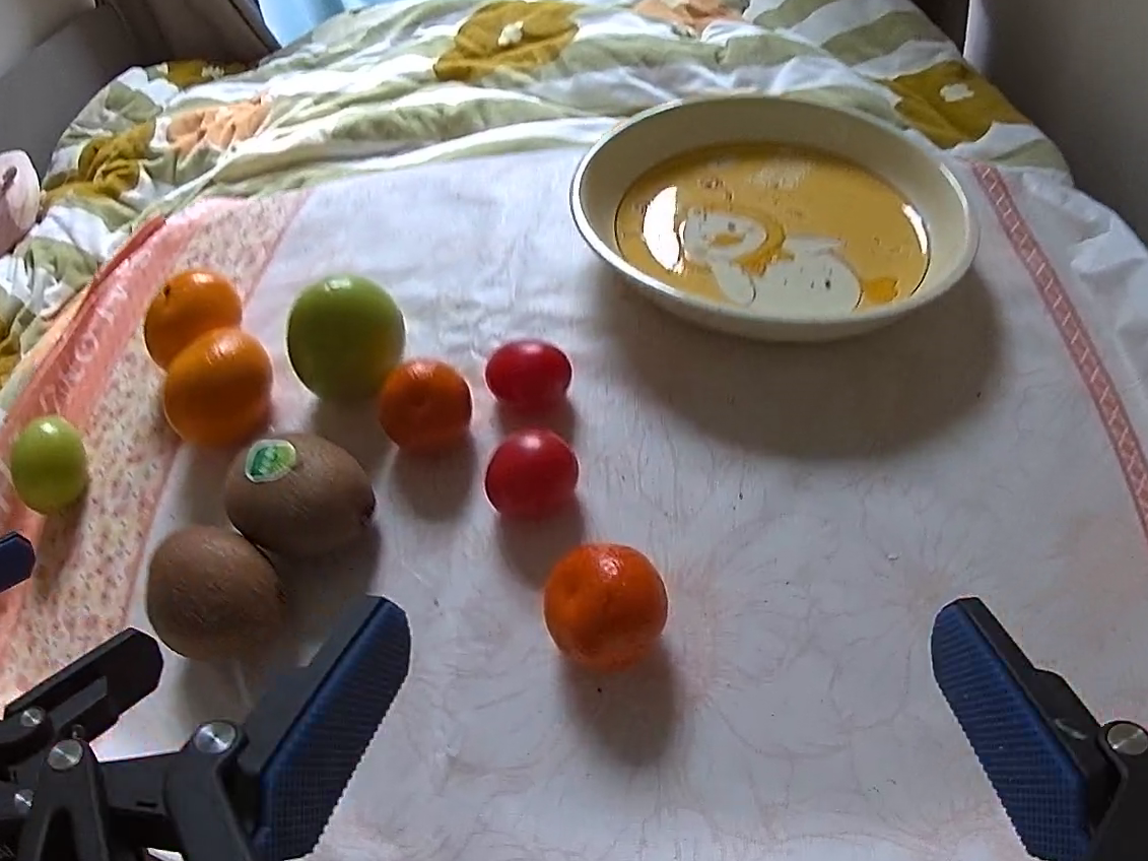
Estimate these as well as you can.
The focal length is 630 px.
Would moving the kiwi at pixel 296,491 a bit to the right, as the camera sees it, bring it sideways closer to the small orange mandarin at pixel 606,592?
yes

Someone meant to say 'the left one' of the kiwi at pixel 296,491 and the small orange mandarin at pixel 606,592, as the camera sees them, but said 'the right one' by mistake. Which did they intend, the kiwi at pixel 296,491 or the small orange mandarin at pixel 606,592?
the kiwi

